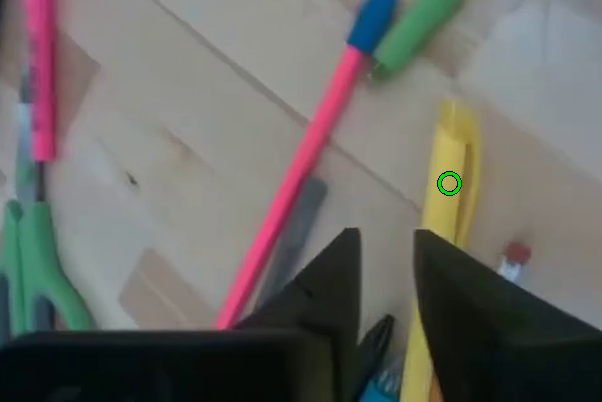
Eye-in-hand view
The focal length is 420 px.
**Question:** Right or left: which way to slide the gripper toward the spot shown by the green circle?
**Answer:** Pretty sure it's right.

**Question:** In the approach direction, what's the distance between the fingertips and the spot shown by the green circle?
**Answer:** 1.4 inches more.

